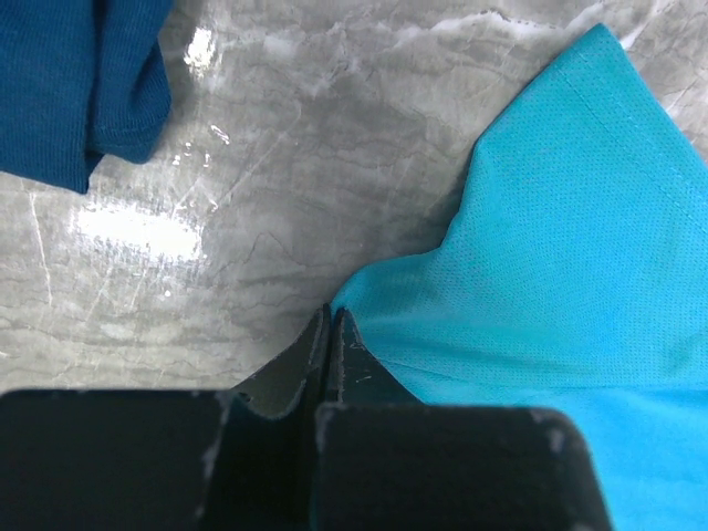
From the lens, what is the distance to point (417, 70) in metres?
0.124

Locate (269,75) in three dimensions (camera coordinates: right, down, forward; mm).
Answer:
(-23, -53, 118)

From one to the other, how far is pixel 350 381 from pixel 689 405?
19.2cm

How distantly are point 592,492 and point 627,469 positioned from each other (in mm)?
229

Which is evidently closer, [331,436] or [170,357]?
[331,436]

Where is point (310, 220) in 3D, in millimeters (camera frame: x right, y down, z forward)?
(-13, -15, 137)

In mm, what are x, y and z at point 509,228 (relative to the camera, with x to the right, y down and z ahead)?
(54, -14, 149)

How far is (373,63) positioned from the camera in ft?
0.398

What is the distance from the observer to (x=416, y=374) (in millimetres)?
163

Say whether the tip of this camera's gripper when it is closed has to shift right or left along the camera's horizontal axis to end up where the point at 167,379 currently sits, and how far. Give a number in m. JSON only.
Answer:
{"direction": "left", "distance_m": 0.059}

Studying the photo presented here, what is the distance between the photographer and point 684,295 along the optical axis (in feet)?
0.550

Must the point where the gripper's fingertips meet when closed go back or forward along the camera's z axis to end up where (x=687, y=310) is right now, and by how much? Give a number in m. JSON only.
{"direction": "forward", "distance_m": 0.021}

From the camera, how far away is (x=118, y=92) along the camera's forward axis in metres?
0.090

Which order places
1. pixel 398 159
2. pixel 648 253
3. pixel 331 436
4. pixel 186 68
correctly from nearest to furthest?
pixel 331 436
pixel 186 68
pixel 398 159
pixel 648 253

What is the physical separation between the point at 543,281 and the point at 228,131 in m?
0.120

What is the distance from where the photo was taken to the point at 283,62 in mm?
117

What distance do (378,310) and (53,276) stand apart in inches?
4.03

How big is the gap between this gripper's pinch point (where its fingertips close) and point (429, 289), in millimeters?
34

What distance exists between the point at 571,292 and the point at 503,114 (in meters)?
0.073

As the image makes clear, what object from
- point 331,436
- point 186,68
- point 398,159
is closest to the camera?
point 331,436

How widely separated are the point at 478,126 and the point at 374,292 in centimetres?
6.3

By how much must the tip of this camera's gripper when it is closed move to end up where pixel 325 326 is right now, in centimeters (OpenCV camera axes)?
(-0.2, -0.1, -2.5)

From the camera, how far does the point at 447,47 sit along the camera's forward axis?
0.123m

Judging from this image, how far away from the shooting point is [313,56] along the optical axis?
118 millimetres

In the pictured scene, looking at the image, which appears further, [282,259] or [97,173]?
[282,259]

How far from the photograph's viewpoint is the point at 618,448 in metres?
0.202

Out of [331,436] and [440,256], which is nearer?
[331,436]
